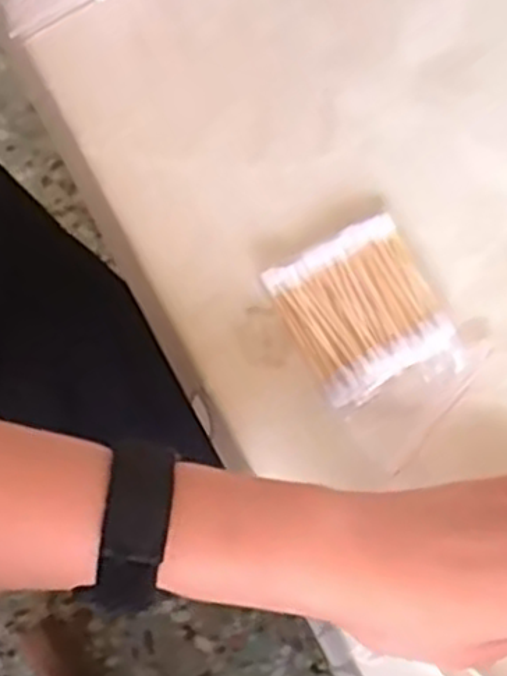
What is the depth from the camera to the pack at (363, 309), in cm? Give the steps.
Edges: (345, 228), (429, 382)
Physical span parallel to the image plane ≈ 8.0 cm
Apparent span = √((429 - 345)² + (382 - 228)²) = 175 px
Focal length ≈ 950 px
Distance from the camera = focal length × physical span / apparent span = 950 × 8.0 / 175 = 43.4 cm
